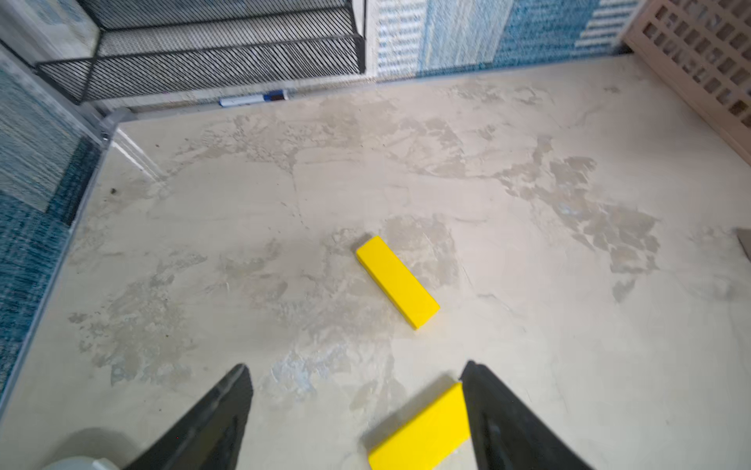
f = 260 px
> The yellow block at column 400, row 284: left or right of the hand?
right
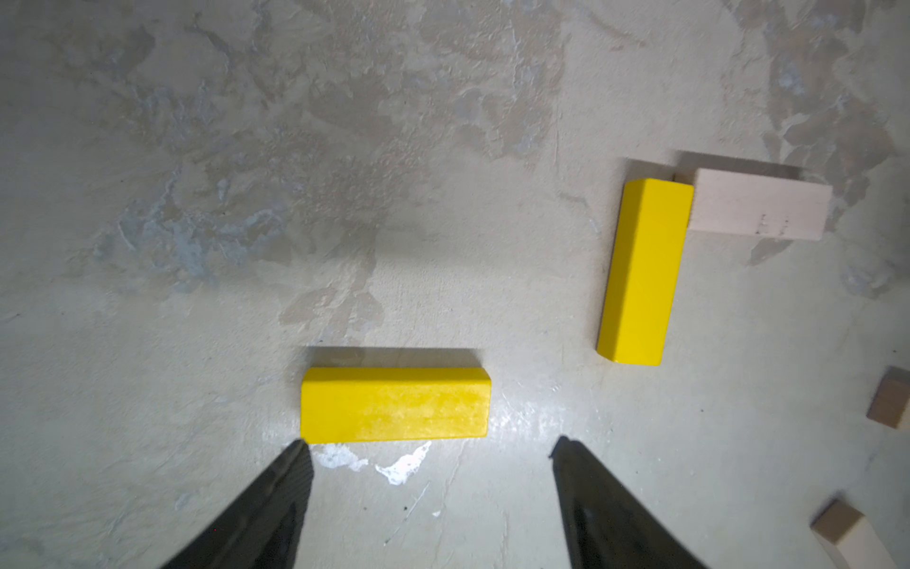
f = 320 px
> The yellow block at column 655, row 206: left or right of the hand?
right
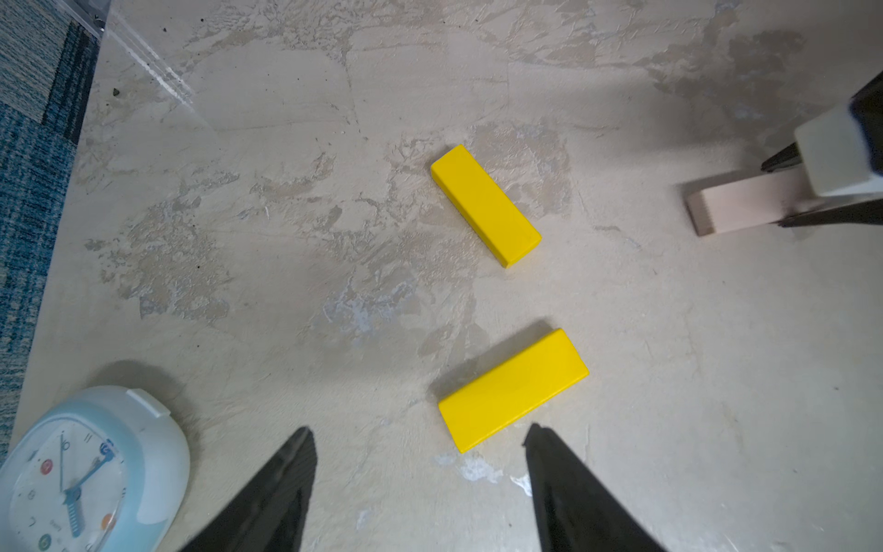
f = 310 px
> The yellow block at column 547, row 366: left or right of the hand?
right
